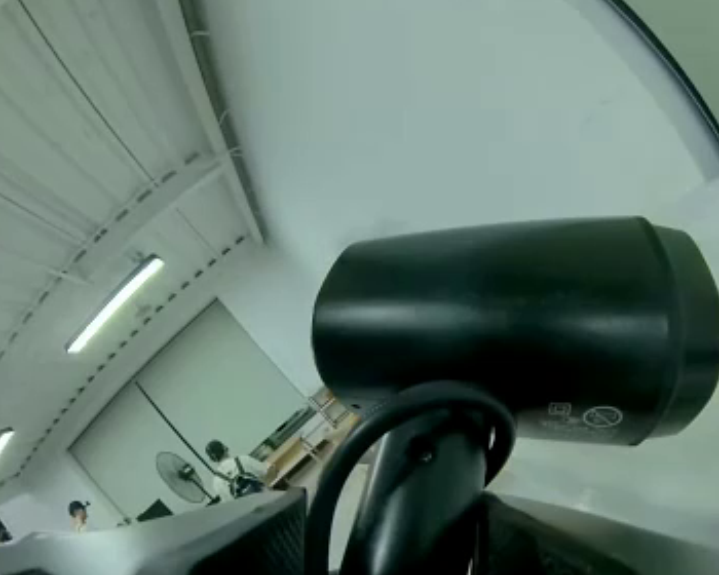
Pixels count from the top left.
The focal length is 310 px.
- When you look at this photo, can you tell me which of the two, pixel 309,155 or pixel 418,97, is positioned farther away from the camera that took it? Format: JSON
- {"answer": "pixel 309,155"}
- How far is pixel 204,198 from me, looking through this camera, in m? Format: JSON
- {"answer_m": 2.92}
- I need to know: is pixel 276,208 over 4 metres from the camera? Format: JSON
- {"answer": false}
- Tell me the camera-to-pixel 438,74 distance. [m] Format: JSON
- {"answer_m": 0.65}
